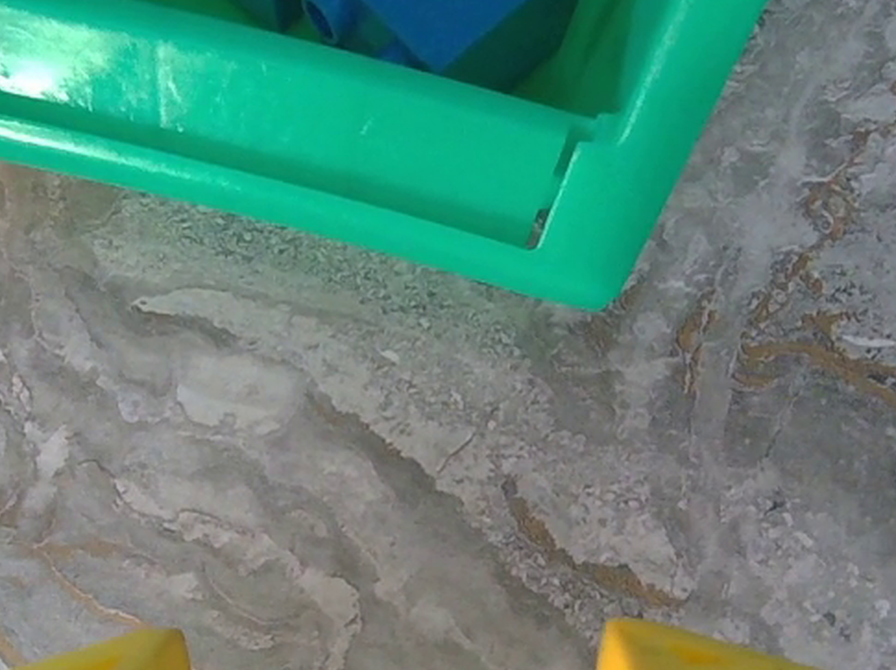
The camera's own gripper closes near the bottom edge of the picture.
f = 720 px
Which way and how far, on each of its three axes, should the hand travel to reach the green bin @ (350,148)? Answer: 0.6 cm left, 5.8 cm up and 4.2 cm forward from the fingertips.
